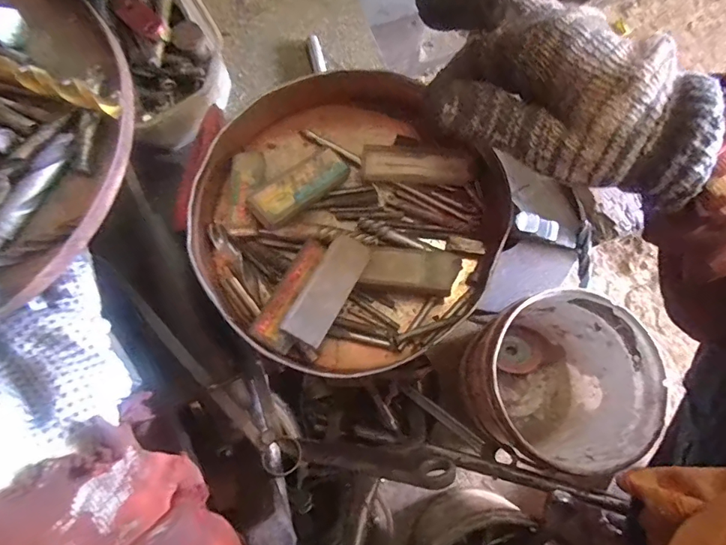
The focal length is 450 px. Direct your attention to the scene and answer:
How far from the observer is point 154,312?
0.339 m

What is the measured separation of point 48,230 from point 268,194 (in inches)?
5.05

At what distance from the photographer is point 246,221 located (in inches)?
12.05

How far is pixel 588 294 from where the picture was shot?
1.751 feet

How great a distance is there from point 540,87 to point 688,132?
0.072 meters

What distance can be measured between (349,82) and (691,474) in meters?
0.362

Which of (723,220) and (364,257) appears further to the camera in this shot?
(364,257)

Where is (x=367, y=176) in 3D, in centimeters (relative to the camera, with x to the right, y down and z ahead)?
(0.4, -7.1, 33.6)

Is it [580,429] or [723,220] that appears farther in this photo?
[580,429]

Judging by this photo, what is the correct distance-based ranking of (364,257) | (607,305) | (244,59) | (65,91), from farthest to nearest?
(607,305), (244,59), (364,257), (65,91)

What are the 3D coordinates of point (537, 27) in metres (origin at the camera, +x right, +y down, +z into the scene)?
(0.088, -0.124, 0.229)

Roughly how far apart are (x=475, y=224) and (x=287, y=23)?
0.881 ft

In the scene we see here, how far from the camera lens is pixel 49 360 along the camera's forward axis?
22.2cm

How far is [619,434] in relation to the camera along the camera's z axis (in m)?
0.522

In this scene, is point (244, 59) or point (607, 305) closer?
point (244, 59)

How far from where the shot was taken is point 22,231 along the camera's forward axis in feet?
0.730

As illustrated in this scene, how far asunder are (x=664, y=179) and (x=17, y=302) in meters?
0.332

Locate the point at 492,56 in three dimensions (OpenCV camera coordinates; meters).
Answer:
(0.070, -0.116, 0.245)

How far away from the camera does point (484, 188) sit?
0.325 m

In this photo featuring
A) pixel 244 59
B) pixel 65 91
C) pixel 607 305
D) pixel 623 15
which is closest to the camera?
pixel 65 91

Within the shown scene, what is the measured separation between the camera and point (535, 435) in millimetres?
641

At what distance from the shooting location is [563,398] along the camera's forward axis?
65.5 cm

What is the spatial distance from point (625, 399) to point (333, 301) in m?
0.457
